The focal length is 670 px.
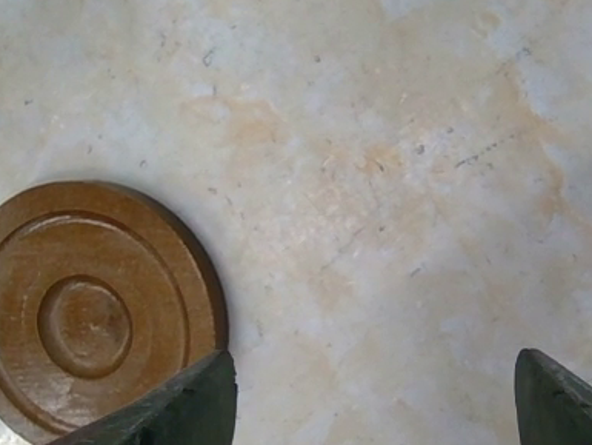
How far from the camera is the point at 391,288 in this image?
234 mm

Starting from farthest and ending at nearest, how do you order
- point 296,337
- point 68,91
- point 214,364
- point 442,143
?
point 68,91, point 296,337, point 442,143, point 214,364

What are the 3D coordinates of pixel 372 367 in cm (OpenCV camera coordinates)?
(2.8, 5.3, 23.8)

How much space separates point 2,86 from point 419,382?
7.64 inches

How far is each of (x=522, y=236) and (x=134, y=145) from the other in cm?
14.6

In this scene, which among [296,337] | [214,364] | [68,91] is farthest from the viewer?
[68,91]

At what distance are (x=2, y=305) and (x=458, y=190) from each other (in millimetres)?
180

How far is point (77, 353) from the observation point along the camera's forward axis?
0.879ft

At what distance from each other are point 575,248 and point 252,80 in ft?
0.417

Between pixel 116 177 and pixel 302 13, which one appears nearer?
pixel 302 13

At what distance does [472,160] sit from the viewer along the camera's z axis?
0.223 metres

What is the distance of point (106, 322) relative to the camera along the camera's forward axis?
263 millimetres

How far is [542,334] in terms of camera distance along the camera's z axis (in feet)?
0.717

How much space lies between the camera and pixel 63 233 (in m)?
0.262

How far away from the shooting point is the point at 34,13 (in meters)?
0.270

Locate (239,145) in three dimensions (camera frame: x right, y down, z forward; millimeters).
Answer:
(-19, -27, 248)

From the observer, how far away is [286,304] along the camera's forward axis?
0.247 meters

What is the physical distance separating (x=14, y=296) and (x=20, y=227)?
2.8cm

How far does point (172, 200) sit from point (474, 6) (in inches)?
5.03

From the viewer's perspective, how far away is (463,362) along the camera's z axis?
0.228 meters

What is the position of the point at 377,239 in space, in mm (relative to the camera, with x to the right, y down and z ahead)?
(29, 6, 235)

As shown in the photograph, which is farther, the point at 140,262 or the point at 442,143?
the point at 140,262

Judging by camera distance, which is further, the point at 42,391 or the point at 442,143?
the point at 42,391
